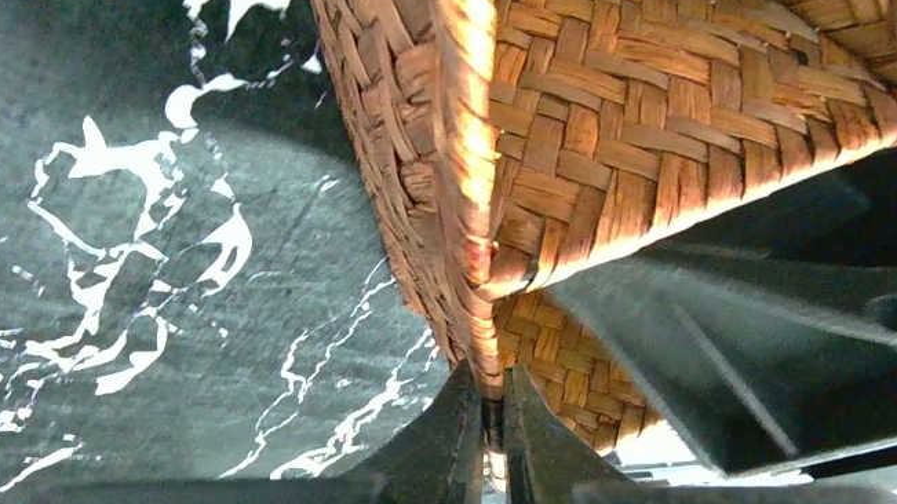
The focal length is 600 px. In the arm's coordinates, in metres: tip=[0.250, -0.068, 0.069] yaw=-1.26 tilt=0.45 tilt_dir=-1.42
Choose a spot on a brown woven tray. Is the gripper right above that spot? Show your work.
Brown woven tray: at (583, 102)
Where the gripper would land: (410, 216)
Gap right in the image ≈ 0.027 m
Gap up in the image ≈ 0.061 m
Image right, in the arm's axes = (cos(yaw), sin(yaw)) = (cos(-1.26), sin(-1.26)) = (0.306, -0.952)
Image up, in the arm's axes = (-sin(yaw), cos(yaw)) = (0.952, 0.306)
Move = gap right * image right + gap up * image up = 0.027 * (0.306, -0.952) + 0.061 * (0.952, 0.306) = (0.066, -0.007) m
Goal = tip + move = (0.250, -0.068) + (0.066, -0.007) = (0.316, -0.075) m
Distance to move = sqrt(0.066^2 + (-0.007)^2) = 0.066 m
Lined up (within 0.02 m)? 0.066 >= 0.02, so no
